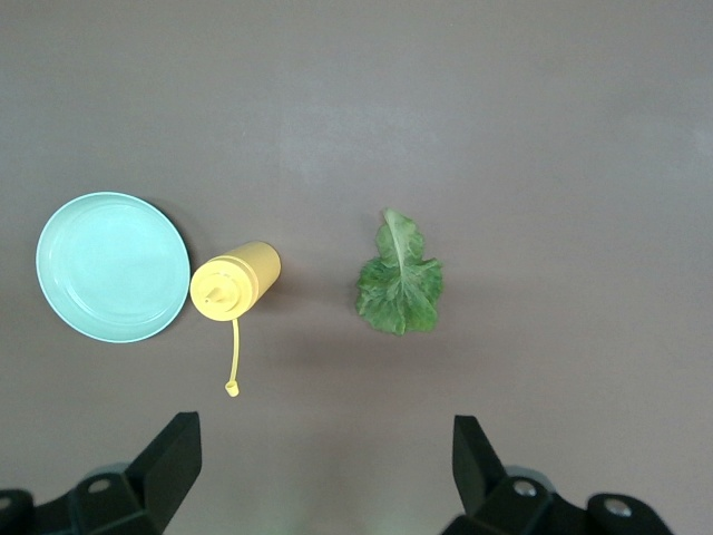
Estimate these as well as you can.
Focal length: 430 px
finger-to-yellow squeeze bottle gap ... 279 millimeters
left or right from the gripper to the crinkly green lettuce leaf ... Right
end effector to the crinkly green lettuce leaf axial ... 405 millimeters
